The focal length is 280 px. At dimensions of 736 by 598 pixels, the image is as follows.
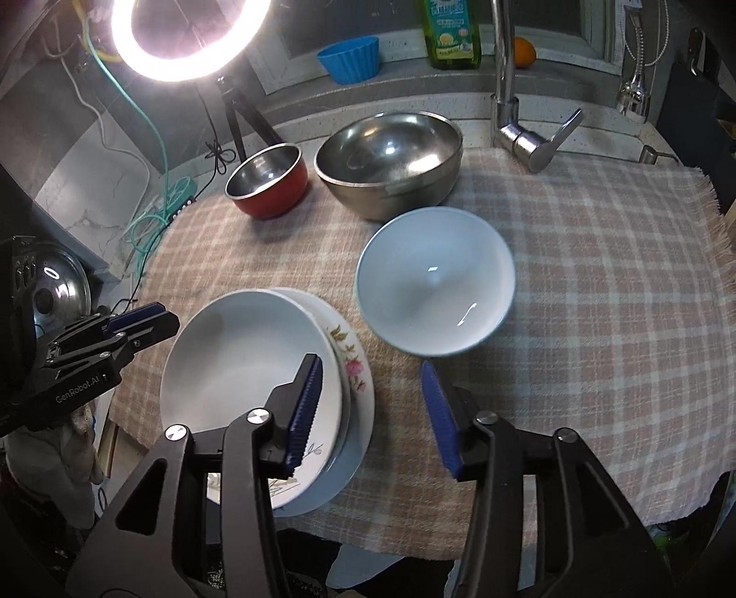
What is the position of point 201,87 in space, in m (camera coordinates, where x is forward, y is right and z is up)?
(0.370, -0.326, 0.394)

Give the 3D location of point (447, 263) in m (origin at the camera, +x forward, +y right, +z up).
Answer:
(0.216, 0.061, 0.022)

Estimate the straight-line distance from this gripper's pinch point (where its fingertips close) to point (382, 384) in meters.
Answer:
0.096

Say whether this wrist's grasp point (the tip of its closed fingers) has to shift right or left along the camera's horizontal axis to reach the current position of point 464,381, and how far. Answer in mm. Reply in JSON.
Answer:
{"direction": "right", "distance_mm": 72}

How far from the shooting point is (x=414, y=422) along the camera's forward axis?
0.198 metres

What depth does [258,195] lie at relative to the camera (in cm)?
28.7

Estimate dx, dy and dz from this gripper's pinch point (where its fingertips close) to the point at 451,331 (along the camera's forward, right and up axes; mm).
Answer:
(63, 56, 8)

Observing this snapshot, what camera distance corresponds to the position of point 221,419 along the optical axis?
0.710ft

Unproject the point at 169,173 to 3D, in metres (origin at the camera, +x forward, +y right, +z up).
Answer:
(0.570, -0.532, 0.313)

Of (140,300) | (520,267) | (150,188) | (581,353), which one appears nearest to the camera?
(581,353)

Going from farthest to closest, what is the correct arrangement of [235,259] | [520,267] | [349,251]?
[235,259] → [349,251] → [520,267]

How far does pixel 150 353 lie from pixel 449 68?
0.630 m

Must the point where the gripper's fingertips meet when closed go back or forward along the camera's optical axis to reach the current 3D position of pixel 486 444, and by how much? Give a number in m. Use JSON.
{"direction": "back", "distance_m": 0.063}

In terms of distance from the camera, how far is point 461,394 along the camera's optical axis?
8.7cm

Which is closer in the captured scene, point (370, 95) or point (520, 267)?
point (520, 267)

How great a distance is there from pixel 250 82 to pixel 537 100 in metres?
0.557

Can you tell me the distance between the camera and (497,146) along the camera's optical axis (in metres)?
0.301

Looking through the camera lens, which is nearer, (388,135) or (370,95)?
(388,135)

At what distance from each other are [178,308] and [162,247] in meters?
0.161

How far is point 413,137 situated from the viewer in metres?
0.276

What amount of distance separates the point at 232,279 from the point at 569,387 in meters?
0.360

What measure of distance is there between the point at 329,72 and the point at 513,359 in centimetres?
50.4

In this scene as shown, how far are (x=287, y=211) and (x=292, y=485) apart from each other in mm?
305

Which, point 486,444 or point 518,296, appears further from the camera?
point 518,296

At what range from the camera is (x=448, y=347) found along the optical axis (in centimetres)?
16.8

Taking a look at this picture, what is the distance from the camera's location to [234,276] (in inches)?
12.22

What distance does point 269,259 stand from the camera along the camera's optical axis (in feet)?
1.009
